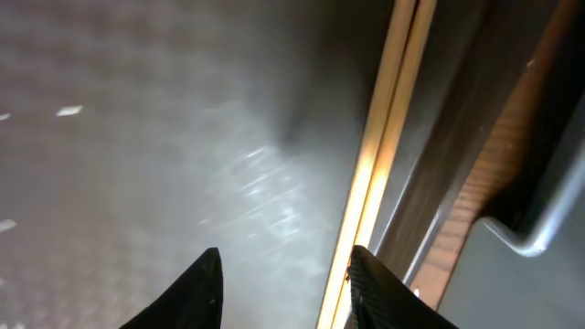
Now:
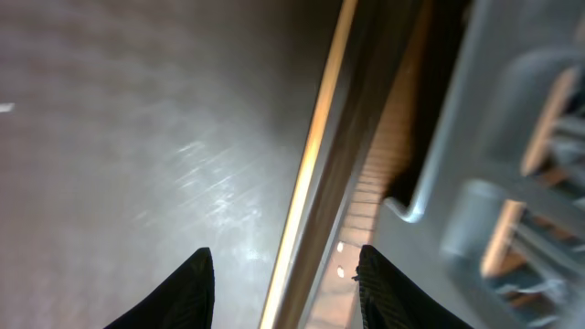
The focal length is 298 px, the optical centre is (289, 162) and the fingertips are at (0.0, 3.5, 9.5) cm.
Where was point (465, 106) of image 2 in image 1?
out of view
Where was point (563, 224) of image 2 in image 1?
out of view
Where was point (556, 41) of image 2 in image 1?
out of view
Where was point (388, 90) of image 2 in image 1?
[510, 91]
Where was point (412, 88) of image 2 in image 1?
[536, 83]
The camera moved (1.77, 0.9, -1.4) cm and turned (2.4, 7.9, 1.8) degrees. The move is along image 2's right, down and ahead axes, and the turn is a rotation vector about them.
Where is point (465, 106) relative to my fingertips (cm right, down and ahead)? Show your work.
Match in image 1: out of view, so can't triangulate
Depth ≈ 10.5 cm
Right of the camera = (x − centre x) × depth ÷ focal length = (465 − 289) × 10.5 ÷ 298 = 6.2 cm
Down from the camera = (y − centre y) × depth ÷ focal length = (106 − 162) × 10.5 ÷ 298 = -2.0 cm
Offset = (right, down, depth) − fingertips = (6.2, -2.0, 10.5) − (0.0, 3.5, 9.5) = (6.2, -5.5, 1.0) cm
Between the fingers? no
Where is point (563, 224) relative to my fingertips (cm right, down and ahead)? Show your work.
Match in image 1: out of view, so can't triangulate
Depth ≈ 7.6 cm
Right of the camera = (x − centre x) × depth ÷ focal length = (563 − 289) × 7.6 ÷ 298 = 7.0 cm
Down from the camera = (y − centre y) × depth ÷ focal length = (224 − 162) × 7.6 ÷ 298 = 1.6 cm
Offset = (right, down, depth) − fingertips = (7.0, 1.6, 7.6) − (0.0, 3.5, 9.5) = (7.0, -1.9, -1.9) cm
Between the fingers? no
